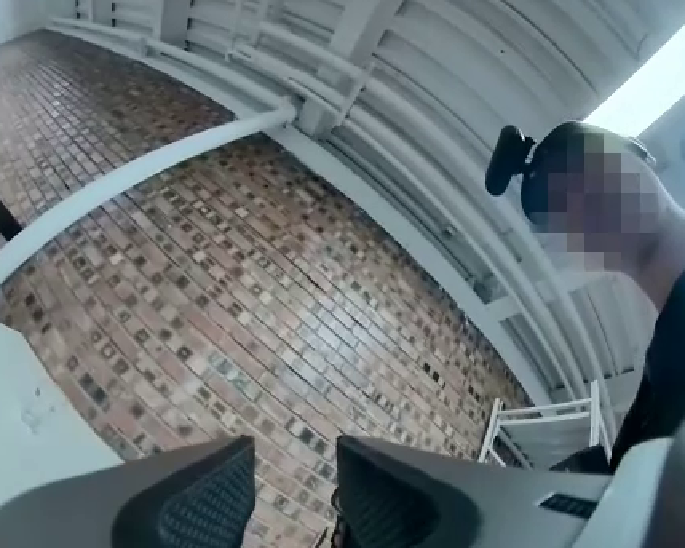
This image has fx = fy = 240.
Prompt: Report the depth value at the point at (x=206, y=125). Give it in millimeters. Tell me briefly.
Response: In camera coordinates, the point at (x=206, y=125) has a depth of 1358 mm.

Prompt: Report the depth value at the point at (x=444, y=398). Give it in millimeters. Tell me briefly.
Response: In camera coordinates, the point at (x=444, y=398) has a depth of 1211 mm.

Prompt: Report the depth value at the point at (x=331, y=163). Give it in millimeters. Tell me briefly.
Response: In camera coordinates, the point at (x=331, y=163) has a depth of 1699 mm.

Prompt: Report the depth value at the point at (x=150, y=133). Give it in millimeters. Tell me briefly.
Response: In camera coordinates, the point at (x=150, y=133) has a depth of 1122 mm.

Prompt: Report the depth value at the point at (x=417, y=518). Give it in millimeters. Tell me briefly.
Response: In camera coordinates, the point at (x=417, y=518) has a depth of 47 mm.

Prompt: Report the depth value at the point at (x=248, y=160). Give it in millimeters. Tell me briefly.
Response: In camera coordinates, the point at (x=248, y=160) has a depth of 1346 mm.

